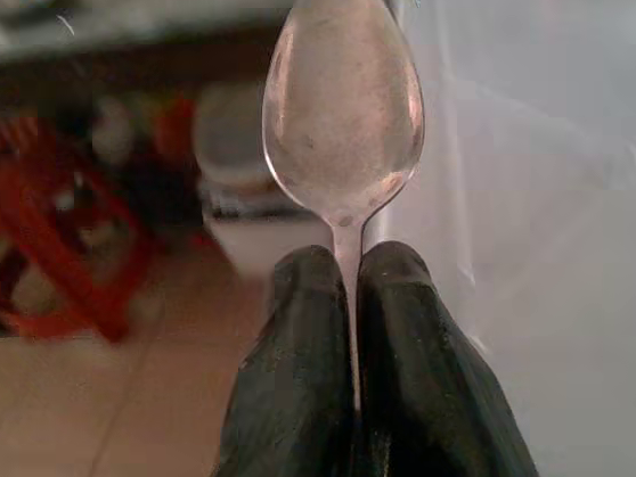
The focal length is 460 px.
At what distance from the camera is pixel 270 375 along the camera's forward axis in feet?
0.200

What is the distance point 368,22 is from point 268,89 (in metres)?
0.033

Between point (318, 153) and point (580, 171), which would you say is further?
point (580, 171)

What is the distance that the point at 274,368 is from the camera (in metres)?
0.062

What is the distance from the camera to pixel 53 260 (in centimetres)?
92.3

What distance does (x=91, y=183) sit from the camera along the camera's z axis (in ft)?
3.459

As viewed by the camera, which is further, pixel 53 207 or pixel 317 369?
pixel 53 207

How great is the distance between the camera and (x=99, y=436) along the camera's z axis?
90.9 cm

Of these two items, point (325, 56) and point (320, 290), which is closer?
point (320, 290)

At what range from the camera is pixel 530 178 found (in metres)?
0.191

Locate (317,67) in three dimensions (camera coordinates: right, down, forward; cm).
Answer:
(0.0, -4.7, 12.5)

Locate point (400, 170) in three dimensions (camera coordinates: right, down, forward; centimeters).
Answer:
(2.1, -1.8, 12.0)

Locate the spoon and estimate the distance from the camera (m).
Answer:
(343,98), 0.123 m

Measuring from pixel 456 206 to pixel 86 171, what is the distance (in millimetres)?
1042

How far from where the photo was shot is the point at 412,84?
124mm

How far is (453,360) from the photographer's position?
2.48 inches

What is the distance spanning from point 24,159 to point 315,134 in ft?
3.109
